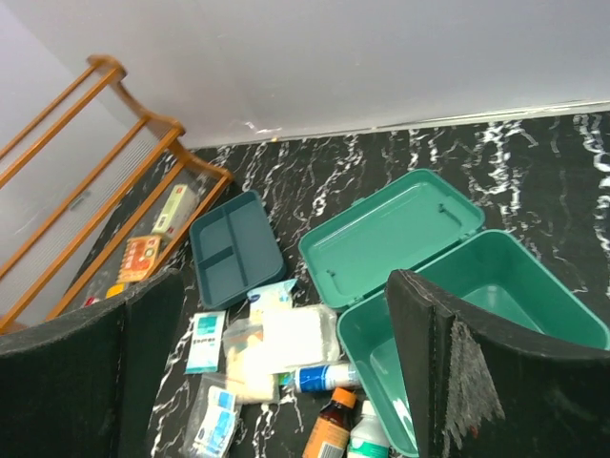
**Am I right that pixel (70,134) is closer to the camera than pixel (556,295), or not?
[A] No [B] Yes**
A

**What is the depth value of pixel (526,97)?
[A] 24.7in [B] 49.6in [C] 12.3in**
A

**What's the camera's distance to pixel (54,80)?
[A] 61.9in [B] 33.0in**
B

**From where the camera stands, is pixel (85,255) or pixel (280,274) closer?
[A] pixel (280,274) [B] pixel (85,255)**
A

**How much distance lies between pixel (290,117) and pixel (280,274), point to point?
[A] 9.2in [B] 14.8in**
B

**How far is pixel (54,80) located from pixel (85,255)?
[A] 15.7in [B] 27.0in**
A

